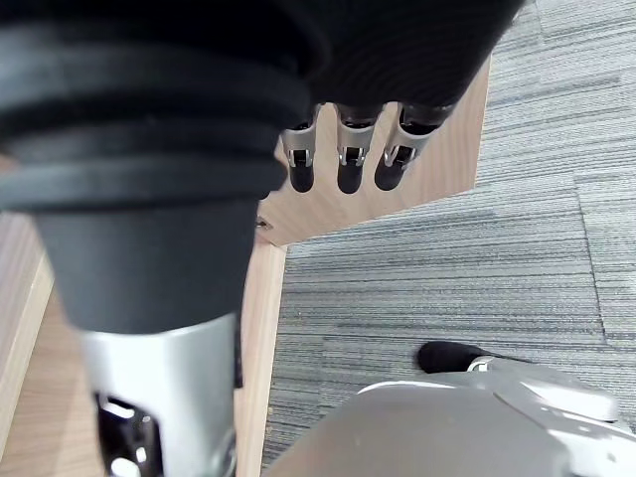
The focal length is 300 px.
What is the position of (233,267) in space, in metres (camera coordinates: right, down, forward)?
(-0.016, 0.004, 0.063)

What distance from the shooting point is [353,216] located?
643mm

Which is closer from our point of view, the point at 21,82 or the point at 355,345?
the point at 21,82

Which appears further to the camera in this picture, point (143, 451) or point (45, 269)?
point (45, 269)

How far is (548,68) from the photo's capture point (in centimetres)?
66.4

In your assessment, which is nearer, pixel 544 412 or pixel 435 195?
pixel 544 412

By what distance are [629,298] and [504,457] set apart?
549 mm

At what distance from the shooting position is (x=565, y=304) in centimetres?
50.5

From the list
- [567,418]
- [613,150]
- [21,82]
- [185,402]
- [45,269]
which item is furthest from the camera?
[613,150]

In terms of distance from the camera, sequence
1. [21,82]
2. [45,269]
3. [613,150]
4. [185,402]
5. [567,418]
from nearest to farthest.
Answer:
[21,82] → [185,402] → [567,418] → [45,269] → [613,150]

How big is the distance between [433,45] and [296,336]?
2.158 ft

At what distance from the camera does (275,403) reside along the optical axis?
63.5cm

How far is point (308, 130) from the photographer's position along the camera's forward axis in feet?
0.45

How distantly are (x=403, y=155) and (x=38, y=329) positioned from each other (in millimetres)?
385

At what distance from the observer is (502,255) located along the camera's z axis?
1.872 ft

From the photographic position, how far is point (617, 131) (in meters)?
0.56

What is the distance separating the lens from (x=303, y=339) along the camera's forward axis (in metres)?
0.66

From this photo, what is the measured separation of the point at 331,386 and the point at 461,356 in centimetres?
25.4

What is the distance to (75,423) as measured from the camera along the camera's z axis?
31.9 centimetres

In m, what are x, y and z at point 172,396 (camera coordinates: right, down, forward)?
(-0.027, 0.030, 0.060)

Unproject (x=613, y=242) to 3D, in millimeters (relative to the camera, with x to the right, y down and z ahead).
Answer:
(530, -11, 508)

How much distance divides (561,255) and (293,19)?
2.182 ft

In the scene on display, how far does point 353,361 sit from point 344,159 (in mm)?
522
